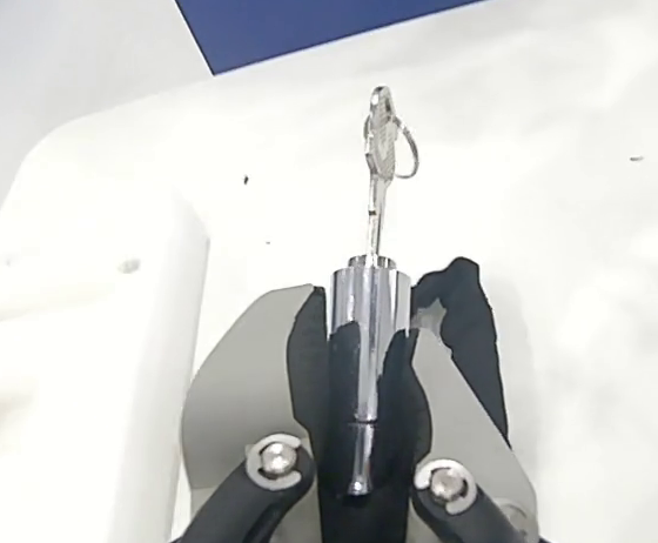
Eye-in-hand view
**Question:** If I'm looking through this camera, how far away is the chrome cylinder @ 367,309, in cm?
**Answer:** roughly 12.5 centimetres

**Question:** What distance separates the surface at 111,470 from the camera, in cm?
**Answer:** roughly 25.9 centimetres

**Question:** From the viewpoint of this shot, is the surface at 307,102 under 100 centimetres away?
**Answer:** yep

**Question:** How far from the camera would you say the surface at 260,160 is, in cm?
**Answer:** roughly 44.8 centimetres

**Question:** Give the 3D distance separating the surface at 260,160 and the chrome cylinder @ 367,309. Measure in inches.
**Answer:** roughly 13.5 inches

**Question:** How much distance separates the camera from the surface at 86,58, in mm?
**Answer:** roughly 2244 millimetres

